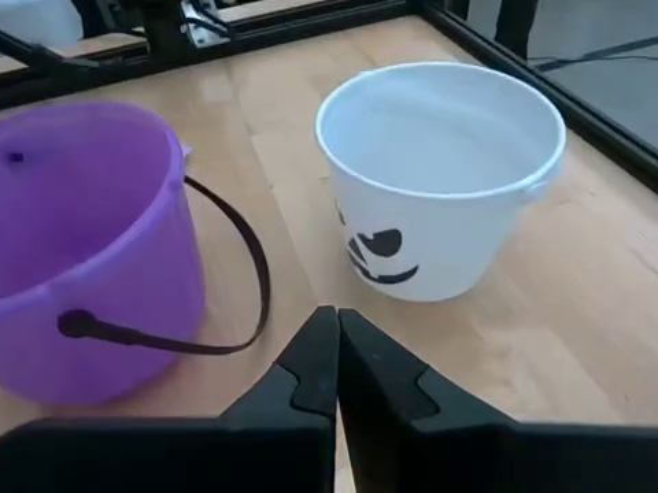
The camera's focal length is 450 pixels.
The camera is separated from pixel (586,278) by 333 millimeters.
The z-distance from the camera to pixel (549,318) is 312 millimeters.
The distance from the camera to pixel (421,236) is 260 millimeters.
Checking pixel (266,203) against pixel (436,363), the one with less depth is pixel (436,363).
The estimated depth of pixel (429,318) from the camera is 316 millimeters.
